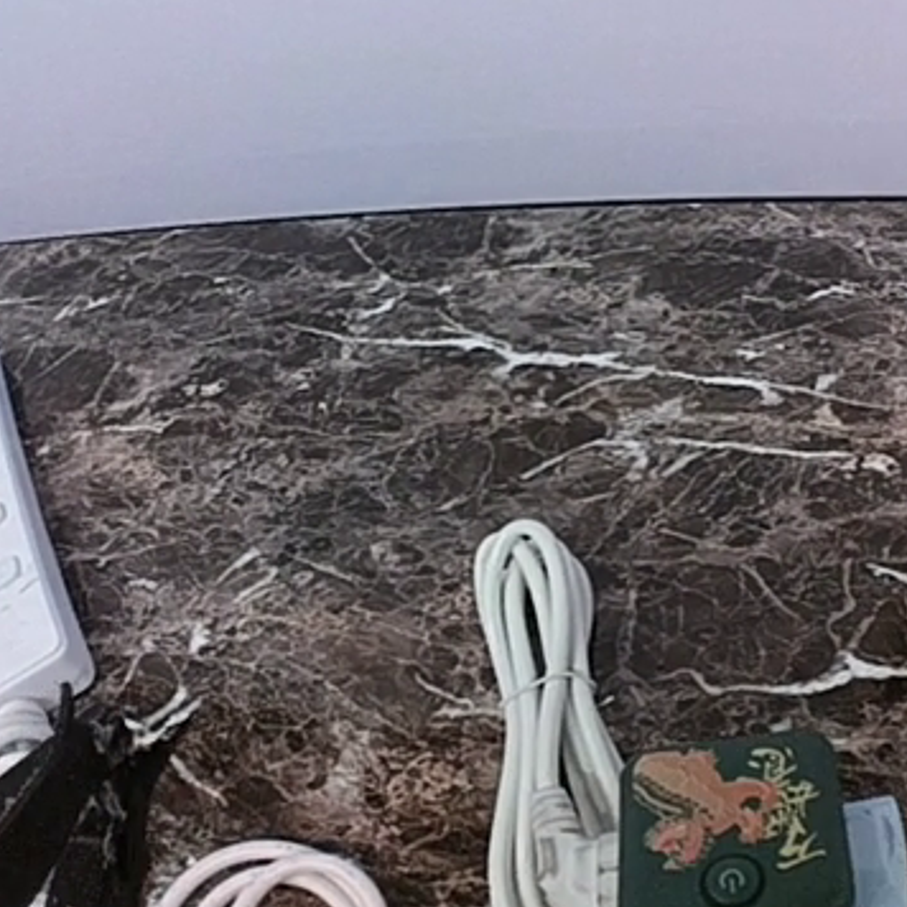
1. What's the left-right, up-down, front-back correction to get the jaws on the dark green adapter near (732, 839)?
Approximately 0.043 m right, 0.101 m down and 0.052 m forward.
